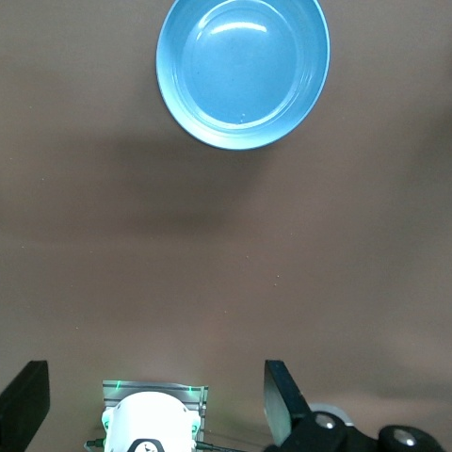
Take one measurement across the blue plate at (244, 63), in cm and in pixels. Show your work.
True size ~ 19.6 cm
Edges: (157, 74), (326, 74)
Size in pixels = 326 - 157 = 169 px
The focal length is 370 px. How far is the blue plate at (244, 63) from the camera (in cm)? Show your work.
Distance from the camera = focal length * true size / size in pixels = 370 * 19.6 / 169 = 42.9 cm
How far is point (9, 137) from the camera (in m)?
0.479
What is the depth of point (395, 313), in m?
0.597
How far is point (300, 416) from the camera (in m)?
0.112
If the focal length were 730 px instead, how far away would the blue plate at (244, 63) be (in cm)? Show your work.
Distance from the camera = focal length * true size / size in pixels = 730 * 19.6 / 169 = 84.7 cm
